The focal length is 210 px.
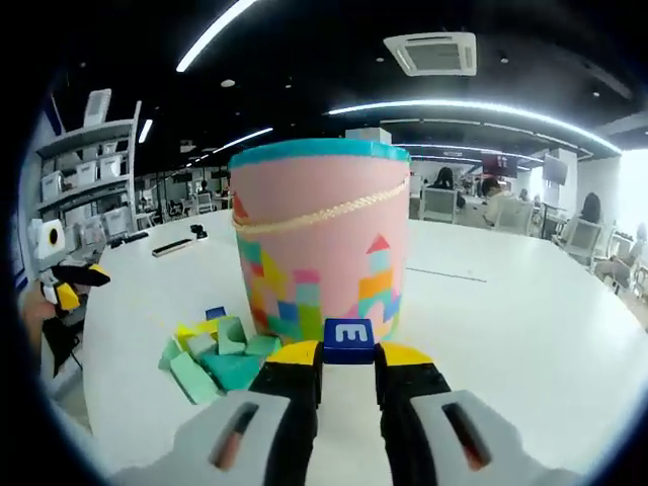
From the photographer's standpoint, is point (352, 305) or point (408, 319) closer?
point (352, 305)

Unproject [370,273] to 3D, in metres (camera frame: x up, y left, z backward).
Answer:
(-0.022, -0.024, -0.172)

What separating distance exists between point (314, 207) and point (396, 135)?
6.10 m

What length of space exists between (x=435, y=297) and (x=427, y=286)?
3.9 centimetres

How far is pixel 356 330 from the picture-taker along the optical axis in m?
0.13

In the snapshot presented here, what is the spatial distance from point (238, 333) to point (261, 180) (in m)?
0.16

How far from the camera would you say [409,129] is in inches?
187.27

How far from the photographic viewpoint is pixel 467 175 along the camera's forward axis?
15.937 ft

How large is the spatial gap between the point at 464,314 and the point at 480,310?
3.3 cm

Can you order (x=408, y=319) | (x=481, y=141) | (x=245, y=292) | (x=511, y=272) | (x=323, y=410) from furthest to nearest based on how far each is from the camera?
(x=481, y=141) → (x=511, y=272) → (x=245, y=292) → (x=408, y=319) → (x=323, y=410)

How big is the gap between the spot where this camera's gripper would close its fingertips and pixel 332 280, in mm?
50

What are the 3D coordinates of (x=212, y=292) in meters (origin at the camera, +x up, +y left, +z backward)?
(-0.081, 0.230, -0.324)

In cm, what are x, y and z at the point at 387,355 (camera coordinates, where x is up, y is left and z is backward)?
(-5.0, -2.1, -8.7)

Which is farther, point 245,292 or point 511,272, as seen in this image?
point 511,272

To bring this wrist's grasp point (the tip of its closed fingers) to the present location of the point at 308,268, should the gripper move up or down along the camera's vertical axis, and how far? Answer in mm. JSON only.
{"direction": "up", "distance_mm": 39}

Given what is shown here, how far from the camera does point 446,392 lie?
0.06 meters

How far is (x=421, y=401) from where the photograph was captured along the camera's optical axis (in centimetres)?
5.2

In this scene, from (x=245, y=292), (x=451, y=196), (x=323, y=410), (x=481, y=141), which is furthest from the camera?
(x=481, y=141)

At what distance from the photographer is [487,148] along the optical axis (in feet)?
14.40

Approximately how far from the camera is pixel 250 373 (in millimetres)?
155

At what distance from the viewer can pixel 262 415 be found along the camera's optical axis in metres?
0.04

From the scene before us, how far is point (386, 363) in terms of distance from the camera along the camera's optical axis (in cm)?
8.2

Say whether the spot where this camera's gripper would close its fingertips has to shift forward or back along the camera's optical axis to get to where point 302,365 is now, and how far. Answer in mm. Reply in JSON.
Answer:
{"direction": "back", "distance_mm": 47}

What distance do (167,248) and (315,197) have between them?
0.70 meters

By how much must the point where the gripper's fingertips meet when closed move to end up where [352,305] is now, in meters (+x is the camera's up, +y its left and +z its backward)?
(0.006, 0.001, -0.049)

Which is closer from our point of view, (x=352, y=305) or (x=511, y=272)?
(x=352, y=305)

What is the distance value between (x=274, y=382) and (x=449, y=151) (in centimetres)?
629.0
